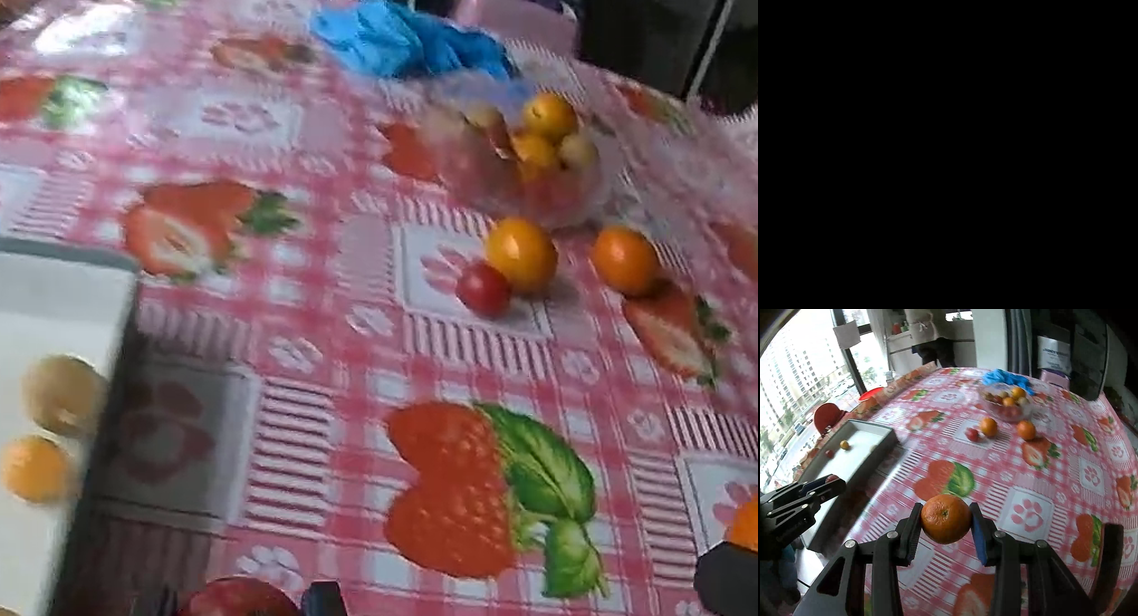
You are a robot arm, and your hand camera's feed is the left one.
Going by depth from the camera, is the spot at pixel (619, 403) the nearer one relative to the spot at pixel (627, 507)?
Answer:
No
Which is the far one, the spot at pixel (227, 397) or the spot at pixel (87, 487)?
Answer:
The spot at pixel (227, 397)
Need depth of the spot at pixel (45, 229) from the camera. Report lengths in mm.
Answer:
293 mm
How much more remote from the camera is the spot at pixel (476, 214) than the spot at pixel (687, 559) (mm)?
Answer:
146 mm
